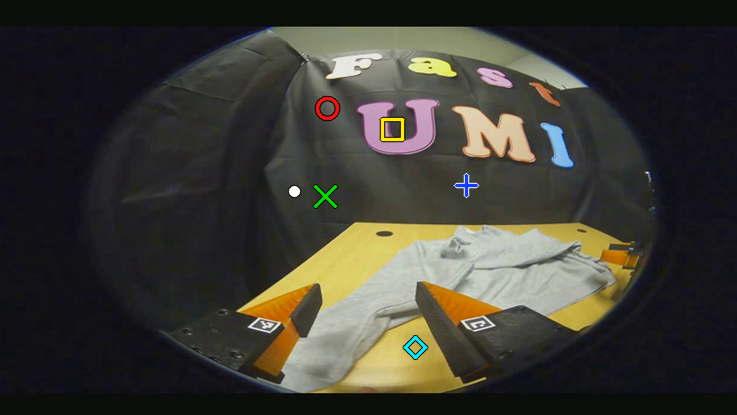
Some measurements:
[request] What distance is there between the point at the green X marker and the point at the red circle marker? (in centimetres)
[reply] Around 47.1 centimetres.
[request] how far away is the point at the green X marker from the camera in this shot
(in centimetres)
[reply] Around 82.4 centimetres.
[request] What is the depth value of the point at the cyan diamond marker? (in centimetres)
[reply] Around 16.0 centimetres.
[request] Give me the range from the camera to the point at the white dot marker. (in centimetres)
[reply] Around 82.2 centimetres.
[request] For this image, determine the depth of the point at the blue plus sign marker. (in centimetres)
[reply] Around 68.7 centimetres.
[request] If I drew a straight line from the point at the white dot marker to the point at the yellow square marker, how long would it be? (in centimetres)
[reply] Around 52.5 centimetres.
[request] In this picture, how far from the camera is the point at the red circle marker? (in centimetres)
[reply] Around 75.8 centimetres.
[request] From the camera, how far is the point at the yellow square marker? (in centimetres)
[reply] Around 72.5 centimetres.
